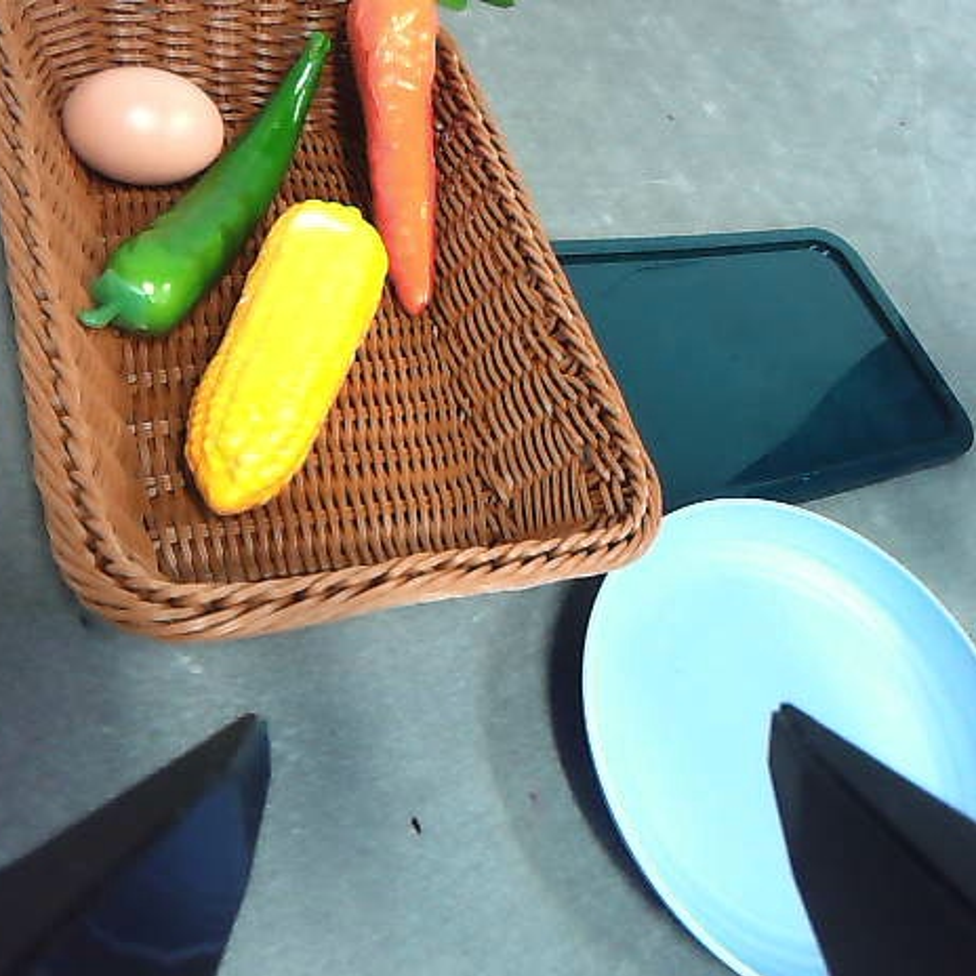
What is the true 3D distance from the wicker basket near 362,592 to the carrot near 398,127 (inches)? 8.8 inches.
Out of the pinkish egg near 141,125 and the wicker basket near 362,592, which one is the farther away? The pinkish egg.
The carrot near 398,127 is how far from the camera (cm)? 40.3 centimetres.
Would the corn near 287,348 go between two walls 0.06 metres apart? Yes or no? Yes.
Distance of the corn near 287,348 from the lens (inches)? 12.7 inches.
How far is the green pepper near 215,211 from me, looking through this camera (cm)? 36.5 centimetres.
